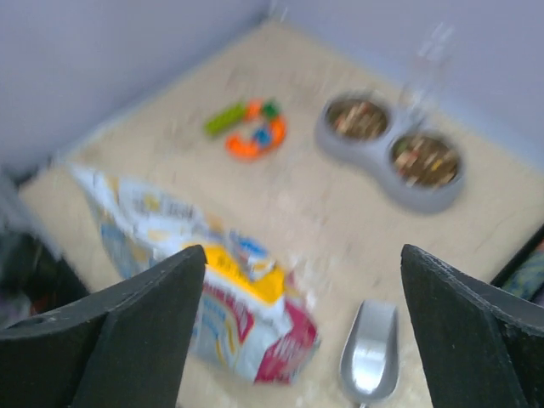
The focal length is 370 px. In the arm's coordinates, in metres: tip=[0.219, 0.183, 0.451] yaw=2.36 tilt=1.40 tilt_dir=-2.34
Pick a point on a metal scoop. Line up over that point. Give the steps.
Metal scoop: at (368, 361)
Going straight down, the gripper lands at: (322, 401)
Error right in the picture ≈ 0.069 m
Error up in the picture ≈ 0.052 m
Picture right, in the arm's axes = (cos(yaw), sin(yaw)) = (cos(2.36), sin(2.36)) = (-0.710, 0.704)
Picture up, in the arm's axes = (-sin(yaw), cos(yaw)) = (-0.704, -0.710)
Move = error right × picture right + error up × picture up = 0.069 × (-0.710, 0.704) + 0.052 × (-0.704, -0.710) = (-0.086, 0.012) m
Target = tip + move = (0.219, 0.183) + (-0.086, 0.012) = (0.133, 0.195) m
Length of the move = √((-0.086)² + 0.012²) = 0.087 m
Lined up already (within 0.02 m)? 0.087 ≥ 0.02, so no
